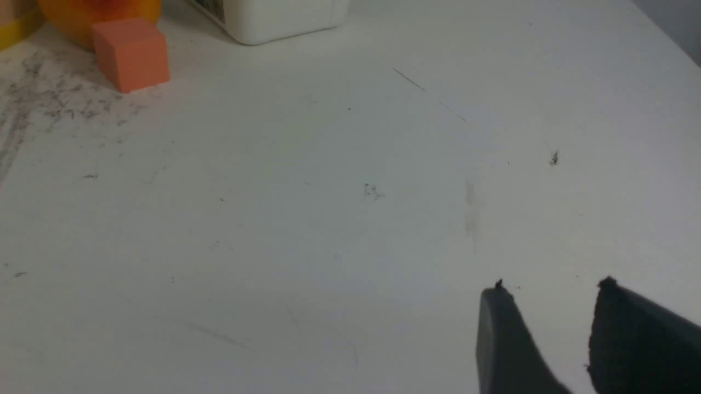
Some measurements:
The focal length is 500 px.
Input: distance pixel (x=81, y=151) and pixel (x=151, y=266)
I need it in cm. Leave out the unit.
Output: 10.0
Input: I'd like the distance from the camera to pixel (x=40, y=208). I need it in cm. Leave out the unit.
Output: 26.3
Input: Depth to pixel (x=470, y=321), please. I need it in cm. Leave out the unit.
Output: 25.5
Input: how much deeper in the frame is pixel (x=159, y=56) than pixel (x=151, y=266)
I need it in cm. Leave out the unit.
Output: 9.4
